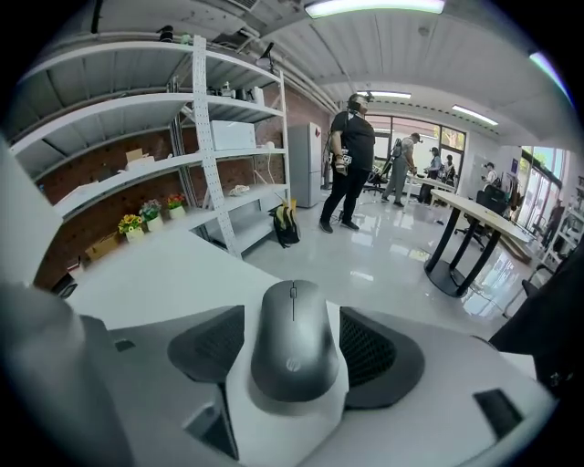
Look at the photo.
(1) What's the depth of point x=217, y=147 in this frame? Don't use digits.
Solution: Three feet.
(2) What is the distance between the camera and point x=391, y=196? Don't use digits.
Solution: Eleven feet.
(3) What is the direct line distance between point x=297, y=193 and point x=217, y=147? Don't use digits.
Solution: Six feet.
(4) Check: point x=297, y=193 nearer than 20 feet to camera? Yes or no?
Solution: Yes.
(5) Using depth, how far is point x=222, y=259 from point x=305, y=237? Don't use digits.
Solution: Five feet.
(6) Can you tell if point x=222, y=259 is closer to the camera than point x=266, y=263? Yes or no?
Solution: Yes.
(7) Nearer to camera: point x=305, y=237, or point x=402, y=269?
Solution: Point x=402, y=269.
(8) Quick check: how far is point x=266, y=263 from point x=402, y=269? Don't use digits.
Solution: Five feet.
